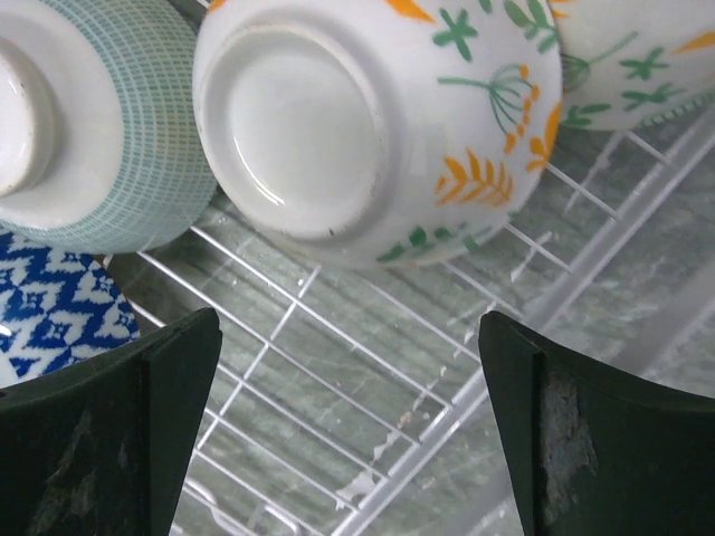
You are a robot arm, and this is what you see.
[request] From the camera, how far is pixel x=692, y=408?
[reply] approx. 6.6cm
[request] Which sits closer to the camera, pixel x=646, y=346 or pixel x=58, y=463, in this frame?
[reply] pixel x=58, y=463
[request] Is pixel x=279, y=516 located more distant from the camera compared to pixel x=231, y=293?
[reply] yes
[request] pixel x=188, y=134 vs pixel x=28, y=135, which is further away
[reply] pixel x=188, y=134
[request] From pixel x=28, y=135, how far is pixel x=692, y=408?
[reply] approx. 17.0cm
